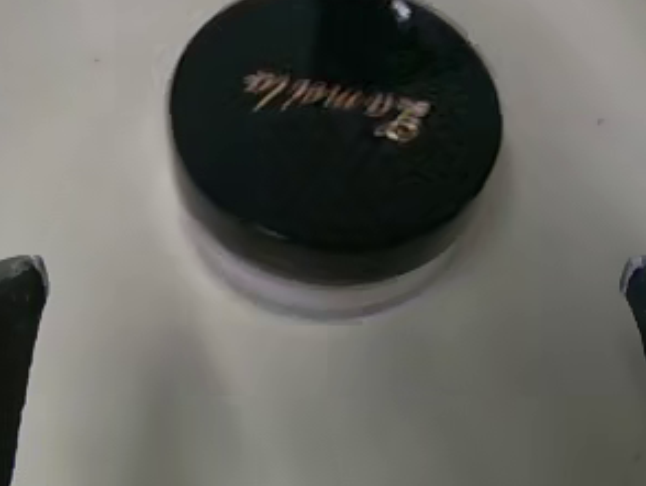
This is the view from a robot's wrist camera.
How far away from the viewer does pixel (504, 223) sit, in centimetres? 15.2cm
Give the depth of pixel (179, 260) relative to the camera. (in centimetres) 14.4cm
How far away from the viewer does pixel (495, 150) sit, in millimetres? 132mm
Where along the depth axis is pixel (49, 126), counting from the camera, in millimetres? 155mm
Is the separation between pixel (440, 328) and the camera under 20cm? yes
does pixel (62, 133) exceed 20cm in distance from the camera no
